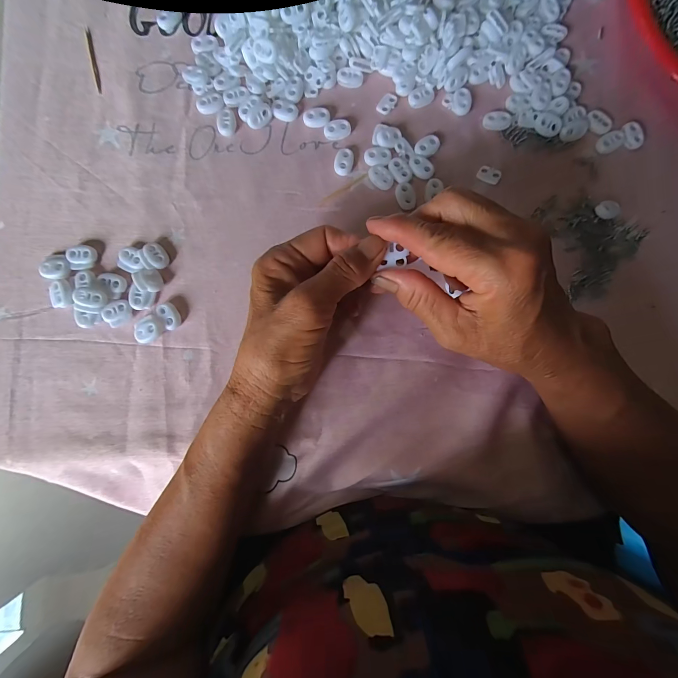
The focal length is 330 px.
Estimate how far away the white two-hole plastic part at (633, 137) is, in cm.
27.3
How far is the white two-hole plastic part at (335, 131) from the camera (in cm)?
27.5
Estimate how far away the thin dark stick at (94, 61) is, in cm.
27.8
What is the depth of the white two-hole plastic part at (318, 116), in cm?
27.6
